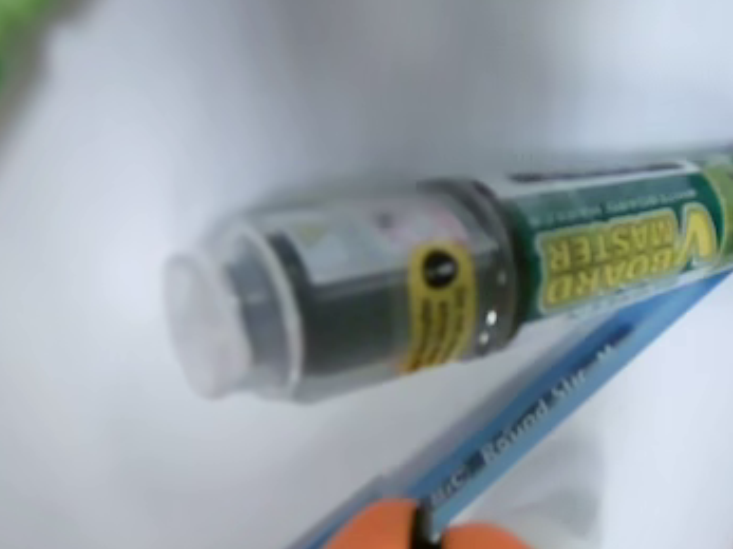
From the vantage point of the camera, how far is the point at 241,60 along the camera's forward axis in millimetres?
78

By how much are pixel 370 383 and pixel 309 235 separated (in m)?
0.02

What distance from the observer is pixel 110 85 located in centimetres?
7.3

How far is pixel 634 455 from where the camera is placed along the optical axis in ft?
0.50

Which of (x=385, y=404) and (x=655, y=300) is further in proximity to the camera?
(x=655, y=300)

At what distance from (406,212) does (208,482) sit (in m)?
0.04

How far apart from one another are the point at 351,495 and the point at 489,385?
0.091 feet

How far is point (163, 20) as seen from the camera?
0.241 feet

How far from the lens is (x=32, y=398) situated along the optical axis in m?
0.08

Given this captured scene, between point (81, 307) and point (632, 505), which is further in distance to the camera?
point (632, 505)

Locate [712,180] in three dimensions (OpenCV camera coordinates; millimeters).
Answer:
(51, -14, 102)

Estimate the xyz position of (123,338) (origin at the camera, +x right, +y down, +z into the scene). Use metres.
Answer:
(-0.025, 0.007, 0.082)

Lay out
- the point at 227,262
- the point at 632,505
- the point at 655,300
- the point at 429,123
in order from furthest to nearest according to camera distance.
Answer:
the point at 632,505
the point at 655,300
the point at 429,123
the point at 227,262

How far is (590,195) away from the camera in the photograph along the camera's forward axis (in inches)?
3.46

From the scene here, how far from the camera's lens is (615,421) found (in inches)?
5.61

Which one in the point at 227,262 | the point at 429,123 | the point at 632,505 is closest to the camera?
the point at 227,262

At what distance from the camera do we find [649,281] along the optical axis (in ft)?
0.31

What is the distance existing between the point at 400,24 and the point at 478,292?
0.03 meters

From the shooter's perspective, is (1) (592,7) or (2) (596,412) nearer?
(1) (592,7)

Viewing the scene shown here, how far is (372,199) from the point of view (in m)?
0.08

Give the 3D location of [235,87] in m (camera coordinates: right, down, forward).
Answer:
(-0.013, -0.019, 0.079)

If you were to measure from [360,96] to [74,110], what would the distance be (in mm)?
29

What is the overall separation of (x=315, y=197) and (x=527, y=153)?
0.109 ft
